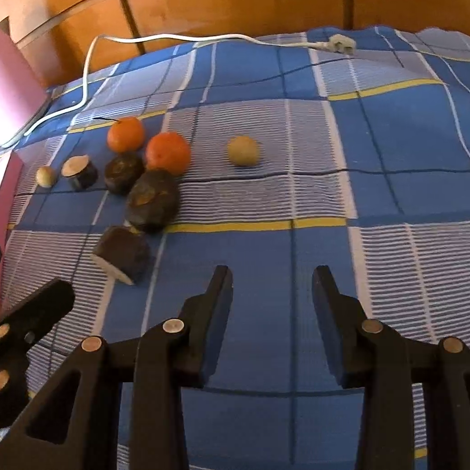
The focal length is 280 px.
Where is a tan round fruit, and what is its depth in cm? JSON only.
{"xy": [244, 151], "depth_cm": 21.3}
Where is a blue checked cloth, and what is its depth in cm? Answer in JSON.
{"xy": [457, 198], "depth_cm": 18.0}
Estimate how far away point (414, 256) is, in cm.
15.7
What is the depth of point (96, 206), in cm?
21.4
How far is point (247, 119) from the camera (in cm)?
25.9
